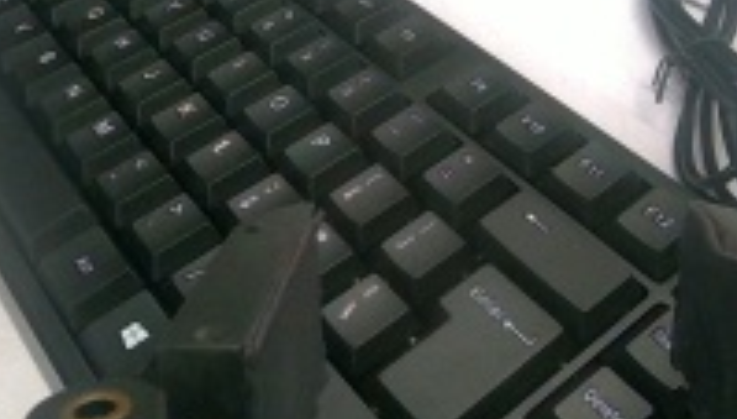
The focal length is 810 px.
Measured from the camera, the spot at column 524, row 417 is 5.7 in away.
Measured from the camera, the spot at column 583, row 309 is 6.0 in away.
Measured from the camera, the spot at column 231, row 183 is 7.4 in away.
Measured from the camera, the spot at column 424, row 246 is 6.6 in away.
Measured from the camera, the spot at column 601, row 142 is 7.2 in away.
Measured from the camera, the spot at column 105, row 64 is 8.8 in away.
